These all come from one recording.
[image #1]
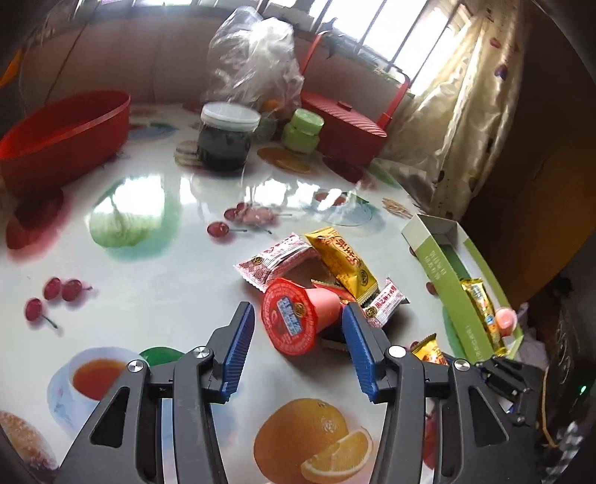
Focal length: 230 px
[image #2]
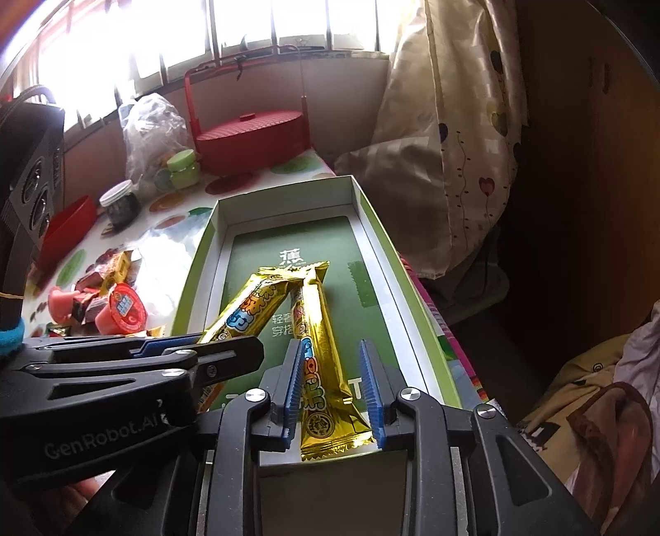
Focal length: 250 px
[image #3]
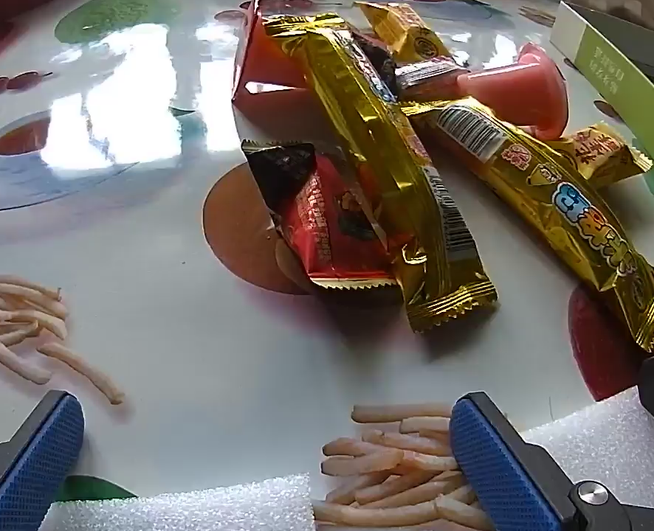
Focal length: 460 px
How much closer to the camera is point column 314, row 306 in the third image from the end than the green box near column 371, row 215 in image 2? 3.4 inches
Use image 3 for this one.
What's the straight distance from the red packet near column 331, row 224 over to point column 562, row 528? 3.8 inches
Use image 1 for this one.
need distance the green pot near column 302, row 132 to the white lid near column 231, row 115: 5.0 inches
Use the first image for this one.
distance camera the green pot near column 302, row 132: 12.1 inches
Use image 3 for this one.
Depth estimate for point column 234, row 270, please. 5.4 inches
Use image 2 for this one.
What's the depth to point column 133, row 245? 10.7 inches
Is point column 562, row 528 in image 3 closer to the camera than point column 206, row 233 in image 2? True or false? true
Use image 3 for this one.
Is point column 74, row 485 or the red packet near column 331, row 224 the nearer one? point column 74, row 485
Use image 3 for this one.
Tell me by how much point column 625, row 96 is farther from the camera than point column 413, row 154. 3.5 inches
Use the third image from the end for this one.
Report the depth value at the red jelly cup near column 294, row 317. 4.8 inches
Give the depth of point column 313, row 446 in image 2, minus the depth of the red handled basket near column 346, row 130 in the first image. -9.5 inches
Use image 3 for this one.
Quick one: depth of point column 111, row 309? 4.9 inches
